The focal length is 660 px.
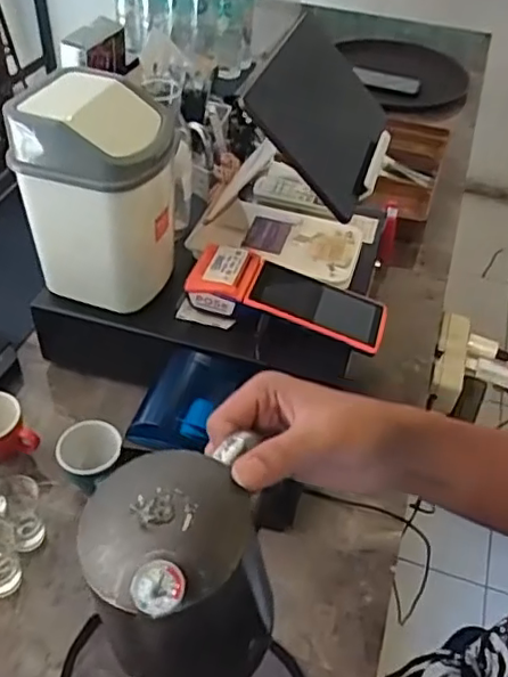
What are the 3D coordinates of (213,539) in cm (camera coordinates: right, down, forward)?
(-2.0, 9.9, 32.9)

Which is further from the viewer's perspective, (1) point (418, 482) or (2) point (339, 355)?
(2) point (339, 355)

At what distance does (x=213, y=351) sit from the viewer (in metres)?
0.70

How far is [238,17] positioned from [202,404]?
3.141 feet

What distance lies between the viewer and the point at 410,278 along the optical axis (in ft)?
3.15

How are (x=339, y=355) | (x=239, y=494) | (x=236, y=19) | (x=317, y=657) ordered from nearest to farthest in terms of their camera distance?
(x=239, y=494) → (x=317, y=657) → (x=339, y=355) → (x=236, y=19)

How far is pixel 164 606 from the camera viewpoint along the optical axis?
306 millimetres

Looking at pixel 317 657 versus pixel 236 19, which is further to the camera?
pixel 236 19

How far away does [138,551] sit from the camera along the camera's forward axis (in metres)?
0.32

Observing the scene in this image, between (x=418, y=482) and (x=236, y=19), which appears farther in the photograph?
(x=236, y=19)

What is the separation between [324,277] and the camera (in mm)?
759

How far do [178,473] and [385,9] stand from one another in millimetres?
2684

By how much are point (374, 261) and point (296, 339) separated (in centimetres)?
23.6

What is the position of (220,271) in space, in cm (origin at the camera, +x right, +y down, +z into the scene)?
(-3.6, -7.2, 71.0)

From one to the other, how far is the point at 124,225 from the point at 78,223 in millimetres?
50

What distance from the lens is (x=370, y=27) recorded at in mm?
1629

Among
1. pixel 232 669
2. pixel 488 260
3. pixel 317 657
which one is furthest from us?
pixel 488 260

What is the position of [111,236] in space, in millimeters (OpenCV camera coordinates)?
(-137, -97, 632)

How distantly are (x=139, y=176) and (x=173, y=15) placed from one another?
2.849 feet

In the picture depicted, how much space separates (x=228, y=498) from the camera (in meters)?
0.34

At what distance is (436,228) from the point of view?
3.349 feet

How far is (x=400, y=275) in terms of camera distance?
976mm

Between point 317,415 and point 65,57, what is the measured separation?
982 millimetres
